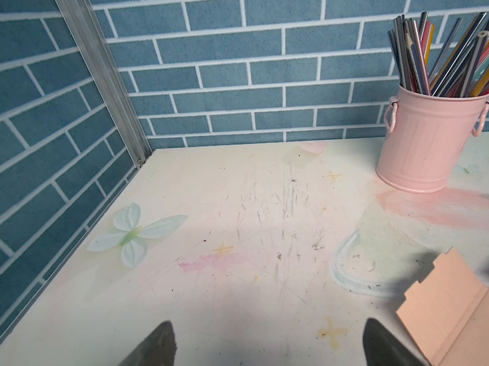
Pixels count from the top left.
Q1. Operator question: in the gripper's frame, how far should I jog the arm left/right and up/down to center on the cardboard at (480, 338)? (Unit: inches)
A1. Go 6.8 in right and 3.3 in down.

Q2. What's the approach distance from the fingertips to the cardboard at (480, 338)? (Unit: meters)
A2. Around 0.049 m to go.

